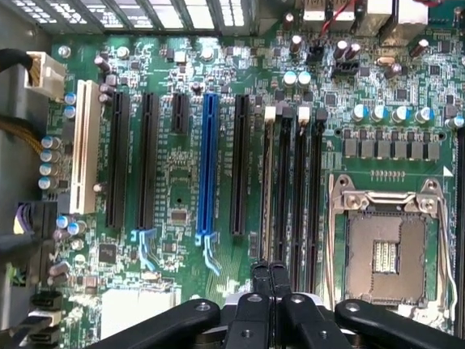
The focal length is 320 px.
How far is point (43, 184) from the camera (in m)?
0.208
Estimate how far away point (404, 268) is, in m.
0.200
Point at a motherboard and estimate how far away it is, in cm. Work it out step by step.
Pixel: (201, 158)
Edges: (44, 190), (456, 165)
Size in the image = sqrt((456 - 44)^2 + (190 - 165)^2) = 413 px
Physical size: about 27.4 cm
Distance from the camera = focal length * physical size / size in the image = 320 * 27.4 / 413 = 21.2 cm
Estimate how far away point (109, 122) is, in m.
0.215
